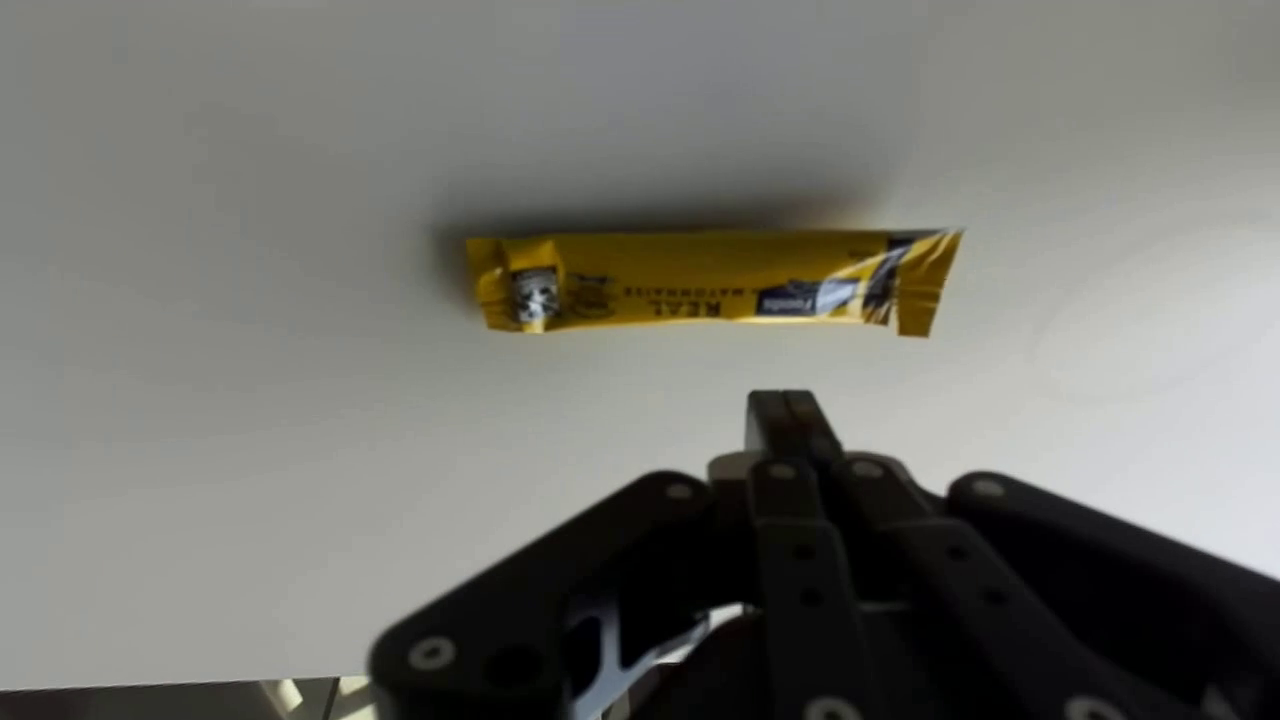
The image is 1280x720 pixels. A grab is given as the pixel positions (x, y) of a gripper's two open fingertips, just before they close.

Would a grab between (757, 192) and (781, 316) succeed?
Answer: Yes

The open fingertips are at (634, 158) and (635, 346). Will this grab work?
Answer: Yes

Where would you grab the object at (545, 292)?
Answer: [[697, 336], [735, 157]]

